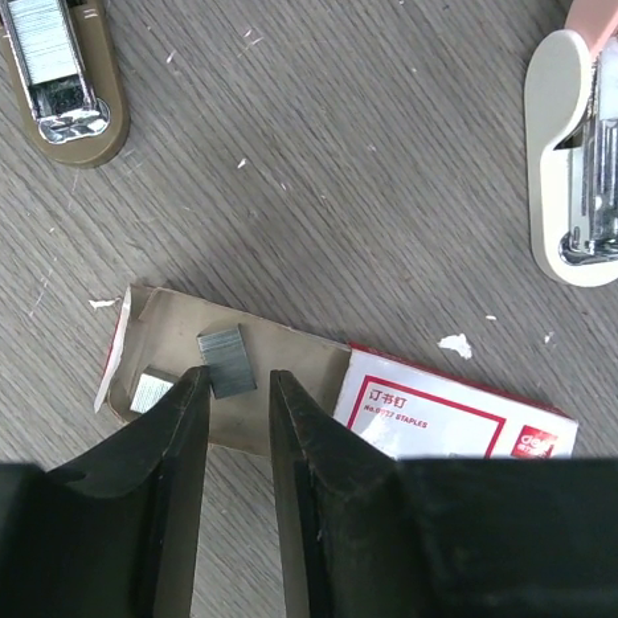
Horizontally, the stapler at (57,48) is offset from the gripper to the left.
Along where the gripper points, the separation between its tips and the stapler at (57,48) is 2 in.
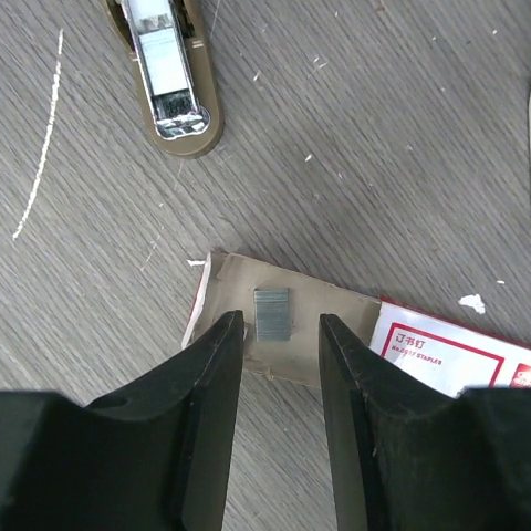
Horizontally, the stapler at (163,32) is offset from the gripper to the left.
